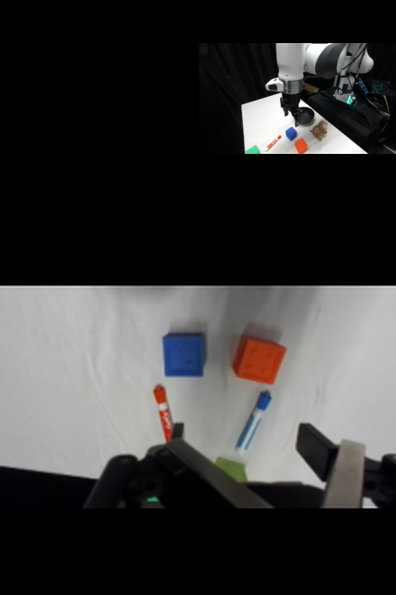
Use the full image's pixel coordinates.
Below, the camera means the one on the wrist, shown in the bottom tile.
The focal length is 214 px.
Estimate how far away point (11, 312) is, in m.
0.32
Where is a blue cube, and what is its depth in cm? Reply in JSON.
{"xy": [184, 355], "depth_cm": 28.8}
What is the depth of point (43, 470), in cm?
43.3
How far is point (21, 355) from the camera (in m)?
0.34
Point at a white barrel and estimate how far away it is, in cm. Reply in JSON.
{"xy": [253, 422], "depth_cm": 37.5}
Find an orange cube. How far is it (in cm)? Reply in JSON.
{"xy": [258, 360], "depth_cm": 28.7}
